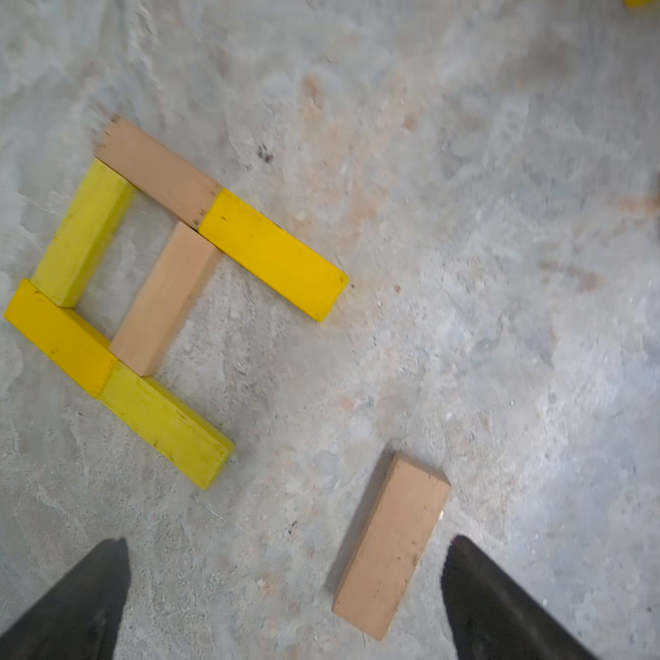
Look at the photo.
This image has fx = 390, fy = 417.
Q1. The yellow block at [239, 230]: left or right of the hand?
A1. left

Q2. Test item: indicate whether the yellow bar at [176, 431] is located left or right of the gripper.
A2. left

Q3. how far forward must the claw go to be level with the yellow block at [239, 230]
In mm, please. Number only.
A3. 159

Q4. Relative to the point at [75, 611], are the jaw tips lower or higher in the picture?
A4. higher

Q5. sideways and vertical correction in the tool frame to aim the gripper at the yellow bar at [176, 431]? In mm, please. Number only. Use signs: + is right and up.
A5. (-65, -66)

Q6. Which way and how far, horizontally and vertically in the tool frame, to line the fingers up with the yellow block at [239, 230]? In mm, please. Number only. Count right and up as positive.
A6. (-28, 34)

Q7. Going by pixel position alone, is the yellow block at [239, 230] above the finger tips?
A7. yes

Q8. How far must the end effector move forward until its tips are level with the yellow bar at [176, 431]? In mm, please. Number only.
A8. 116

